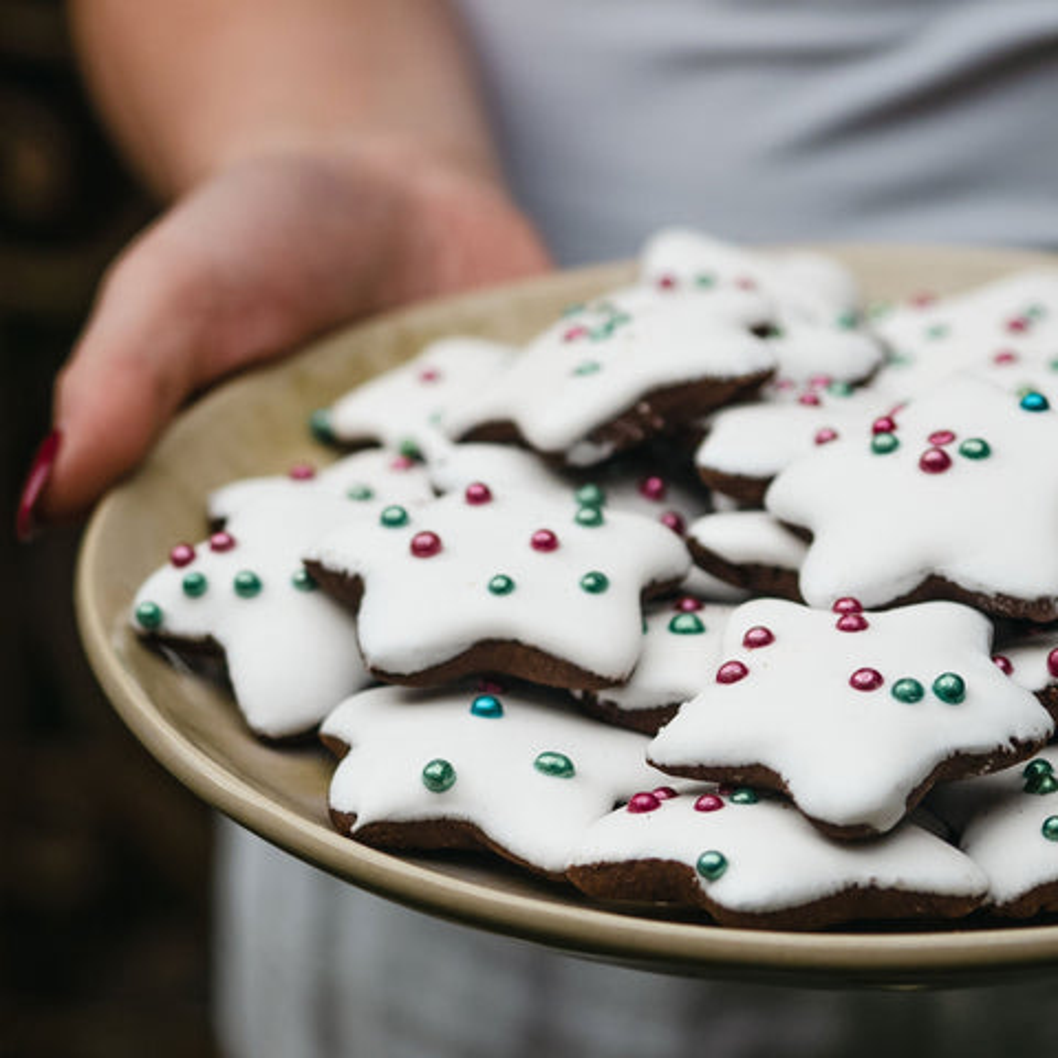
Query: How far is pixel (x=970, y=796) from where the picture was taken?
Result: Approximately 405 millimeters
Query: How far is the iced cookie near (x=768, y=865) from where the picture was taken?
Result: Approximately 377 millimeters
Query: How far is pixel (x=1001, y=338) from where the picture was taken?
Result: Approximately 502 millimeters
